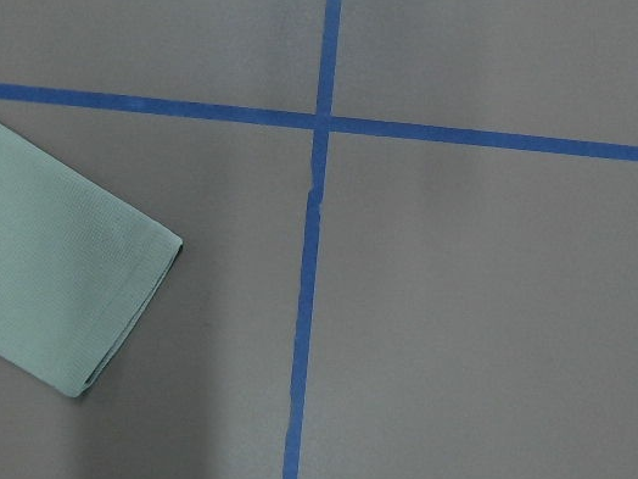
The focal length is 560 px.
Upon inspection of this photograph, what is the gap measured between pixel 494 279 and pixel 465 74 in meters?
0.137

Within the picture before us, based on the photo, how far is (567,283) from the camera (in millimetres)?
373

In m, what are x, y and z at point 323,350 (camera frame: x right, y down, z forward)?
(0.003, 0.073, 0.367)

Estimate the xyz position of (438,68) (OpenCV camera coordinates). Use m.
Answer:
(0.079, -0.112, 0.373)

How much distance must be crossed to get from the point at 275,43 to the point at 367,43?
60 mm

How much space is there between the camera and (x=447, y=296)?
1.215 ft

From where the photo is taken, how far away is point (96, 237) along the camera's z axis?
0.365m

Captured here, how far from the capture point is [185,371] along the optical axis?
36.4 cm

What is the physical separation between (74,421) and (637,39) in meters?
0.448

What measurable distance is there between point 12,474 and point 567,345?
1.223 ft

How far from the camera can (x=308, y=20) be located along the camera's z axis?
371 mm

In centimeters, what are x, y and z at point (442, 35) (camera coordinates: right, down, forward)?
(8.1, -13.4, 37.4)

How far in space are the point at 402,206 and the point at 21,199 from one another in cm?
24.5

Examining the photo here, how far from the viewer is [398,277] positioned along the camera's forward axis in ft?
1.213

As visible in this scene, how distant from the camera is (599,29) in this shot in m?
0.377

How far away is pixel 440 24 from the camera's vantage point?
1.227ft

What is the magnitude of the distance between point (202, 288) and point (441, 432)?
18.4 cm

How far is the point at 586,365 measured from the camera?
37.2cm
